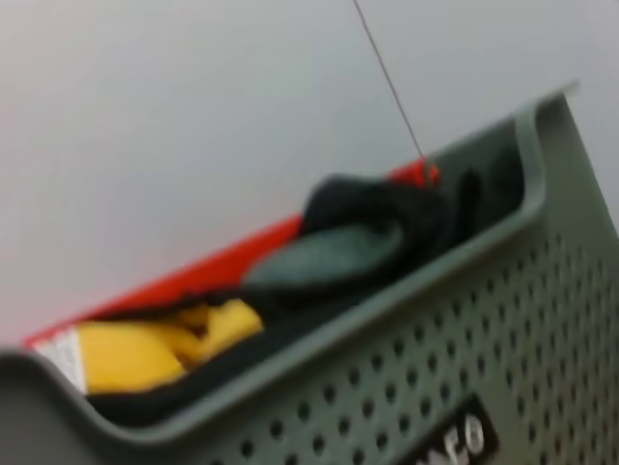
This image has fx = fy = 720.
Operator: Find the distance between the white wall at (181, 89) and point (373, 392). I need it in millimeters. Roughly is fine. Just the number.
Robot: 312
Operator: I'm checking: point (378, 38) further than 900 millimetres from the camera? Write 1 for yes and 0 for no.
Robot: 0
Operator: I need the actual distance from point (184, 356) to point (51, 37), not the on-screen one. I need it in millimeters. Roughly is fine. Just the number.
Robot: 252
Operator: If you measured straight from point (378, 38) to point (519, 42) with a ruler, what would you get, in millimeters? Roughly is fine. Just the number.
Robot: 153
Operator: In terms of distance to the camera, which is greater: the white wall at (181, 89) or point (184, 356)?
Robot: white wall at (181, 89)
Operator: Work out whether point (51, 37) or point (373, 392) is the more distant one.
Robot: point (51, 37)
